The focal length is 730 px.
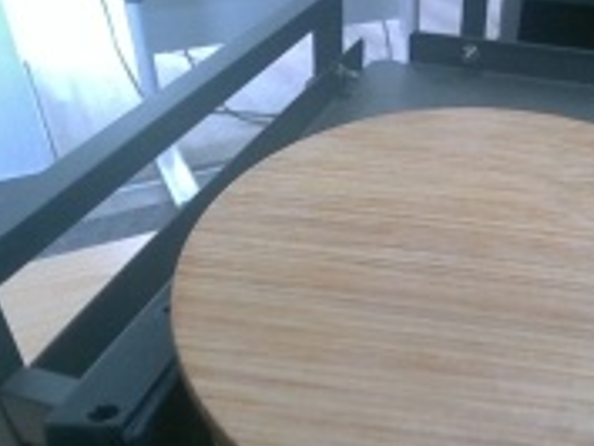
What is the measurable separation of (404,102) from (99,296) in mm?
190

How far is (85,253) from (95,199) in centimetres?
28.1

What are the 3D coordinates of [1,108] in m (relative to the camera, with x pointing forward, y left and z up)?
(1.863, 0.676, 0.260)

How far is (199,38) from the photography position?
7.104ft

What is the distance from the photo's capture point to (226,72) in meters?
0.252

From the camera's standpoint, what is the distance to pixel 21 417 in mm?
179

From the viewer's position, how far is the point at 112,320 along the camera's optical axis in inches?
8.25

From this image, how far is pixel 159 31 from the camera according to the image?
2187mm

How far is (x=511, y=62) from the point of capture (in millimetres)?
363

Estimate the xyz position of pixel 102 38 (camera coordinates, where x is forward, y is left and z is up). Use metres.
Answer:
(2.699, 0.647, 0.623)

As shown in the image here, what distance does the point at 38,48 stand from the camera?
2.656m

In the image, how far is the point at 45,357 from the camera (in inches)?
7.37

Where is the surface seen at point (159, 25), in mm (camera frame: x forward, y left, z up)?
(2175, 369, 545)

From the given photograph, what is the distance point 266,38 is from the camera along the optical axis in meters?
0.274
